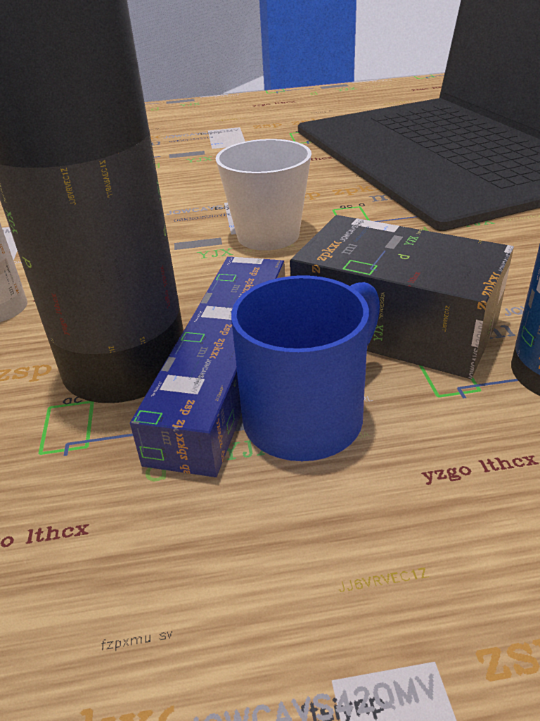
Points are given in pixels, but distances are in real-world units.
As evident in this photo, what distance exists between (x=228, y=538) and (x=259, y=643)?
57mm

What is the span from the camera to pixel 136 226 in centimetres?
33.5

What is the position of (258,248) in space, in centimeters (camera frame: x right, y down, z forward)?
(-1.0, -10.0, 54.7)

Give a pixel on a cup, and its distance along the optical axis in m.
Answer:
(266, 193), 0.504 m

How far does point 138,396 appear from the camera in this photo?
394 mm

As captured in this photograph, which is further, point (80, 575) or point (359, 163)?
point (359, 163)

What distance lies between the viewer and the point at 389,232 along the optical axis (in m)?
0.431

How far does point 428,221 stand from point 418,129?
0.240 metres

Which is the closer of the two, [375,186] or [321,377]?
[321,377]

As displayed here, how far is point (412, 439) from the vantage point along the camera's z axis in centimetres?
35.4

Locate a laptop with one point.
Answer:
(458,132)

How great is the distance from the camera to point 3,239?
457mm

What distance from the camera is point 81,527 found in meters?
0.317

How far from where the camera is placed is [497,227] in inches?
21.99

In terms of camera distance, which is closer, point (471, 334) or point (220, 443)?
point (220, 443)

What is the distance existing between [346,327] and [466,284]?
0.266 feet

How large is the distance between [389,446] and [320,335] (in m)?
0.079

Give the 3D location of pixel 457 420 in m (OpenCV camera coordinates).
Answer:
(0.112, 0.036, 0.364)

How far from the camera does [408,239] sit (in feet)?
1.383
